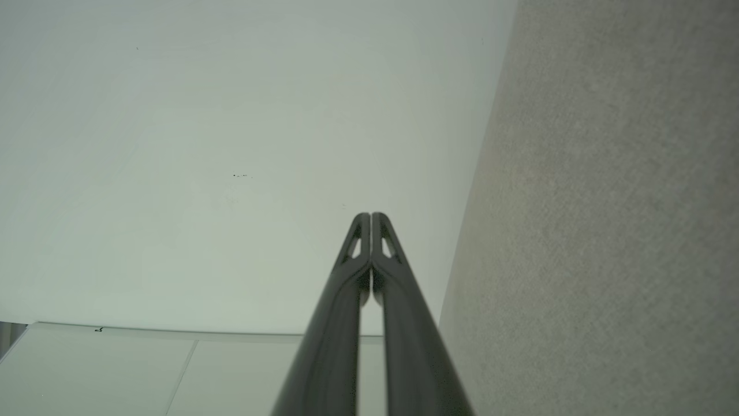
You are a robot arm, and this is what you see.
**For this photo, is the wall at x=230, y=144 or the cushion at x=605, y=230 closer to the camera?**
the cushion

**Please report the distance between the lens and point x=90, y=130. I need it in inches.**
24.6 in

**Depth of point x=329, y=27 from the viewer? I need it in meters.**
0.496 m

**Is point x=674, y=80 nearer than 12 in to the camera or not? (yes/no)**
yes

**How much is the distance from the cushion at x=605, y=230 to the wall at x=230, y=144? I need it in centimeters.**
67.6 cm

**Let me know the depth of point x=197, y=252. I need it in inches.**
33.5 in

